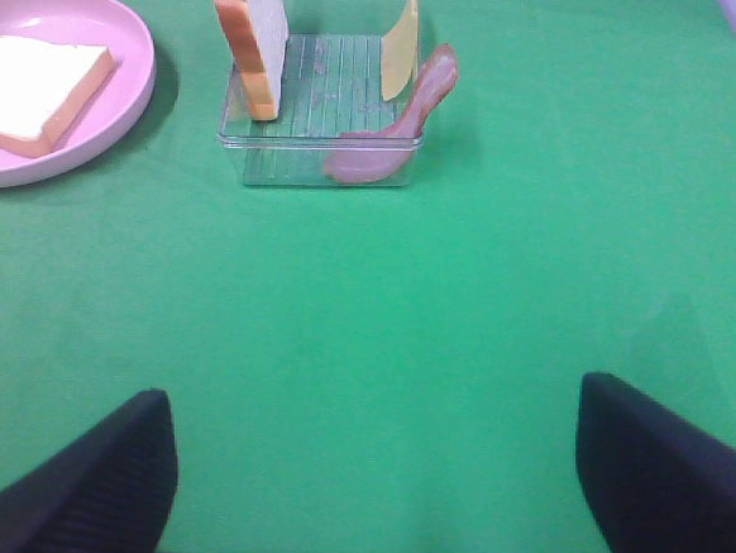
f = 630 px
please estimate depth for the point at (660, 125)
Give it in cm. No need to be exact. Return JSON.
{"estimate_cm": 46}
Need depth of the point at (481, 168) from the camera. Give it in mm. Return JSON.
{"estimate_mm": 439}
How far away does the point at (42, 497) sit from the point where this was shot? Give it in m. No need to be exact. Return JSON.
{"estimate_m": 0.08}
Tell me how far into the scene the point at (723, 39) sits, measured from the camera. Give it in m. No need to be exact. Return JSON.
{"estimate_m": 0.52}
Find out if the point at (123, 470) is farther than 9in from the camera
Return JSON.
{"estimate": false}
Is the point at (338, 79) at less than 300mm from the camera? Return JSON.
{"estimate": false}
